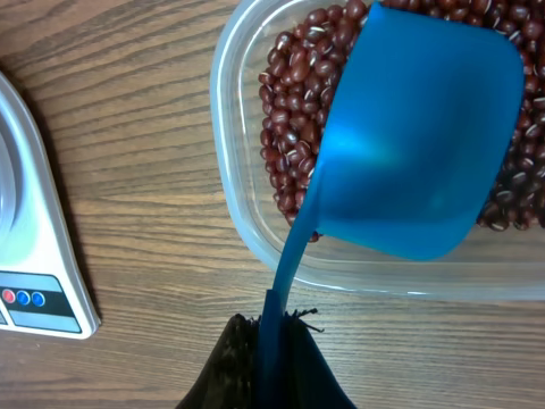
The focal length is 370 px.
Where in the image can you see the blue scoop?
(417, 136)

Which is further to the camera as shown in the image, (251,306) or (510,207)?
(251,306)

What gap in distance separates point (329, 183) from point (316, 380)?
2.44 inches

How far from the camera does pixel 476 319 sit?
8.25 inches

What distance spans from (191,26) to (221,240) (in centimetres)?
12.5

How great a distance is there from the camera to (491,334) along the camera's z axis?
0.210 meters

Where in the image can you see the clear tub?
(240, 216)

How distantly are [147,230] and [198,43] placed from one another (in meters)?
0.124

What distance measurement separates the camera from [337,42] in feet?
0.436

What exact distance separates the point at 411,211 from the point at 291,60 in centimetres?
7.4

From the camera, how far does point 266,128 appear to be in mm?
155

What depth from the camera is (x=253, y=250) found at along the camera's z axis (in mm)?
148

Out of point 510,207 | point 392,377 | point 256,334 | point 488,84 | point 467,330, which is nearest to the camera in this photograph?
point 256,334

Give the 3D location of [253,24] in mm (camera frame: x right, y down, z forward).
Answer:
(-6, -59, 121)

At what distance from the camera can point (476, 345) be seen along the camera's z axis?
0.705 feet

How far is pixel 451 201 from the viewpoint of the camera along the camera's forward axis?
0.111 meters

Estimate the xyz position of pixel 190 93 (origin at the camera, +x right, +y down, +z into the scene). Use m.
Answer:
(-0.047, -0.063, 0.210)

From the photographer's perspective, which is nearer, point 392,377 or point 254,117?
point 254,117

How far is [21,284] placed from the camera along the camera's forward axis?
27.1 centimetres
